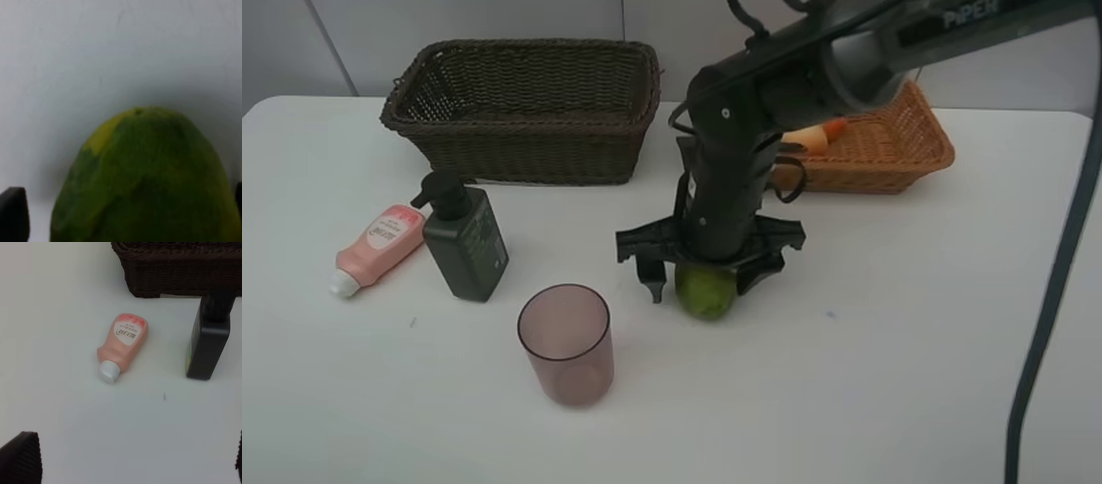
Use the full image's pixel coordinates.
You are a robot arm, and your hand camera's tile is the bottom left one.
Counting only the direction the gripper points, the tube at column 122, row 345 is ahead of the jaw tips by 11.9 in.
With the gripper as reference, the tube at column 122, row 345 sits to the left.
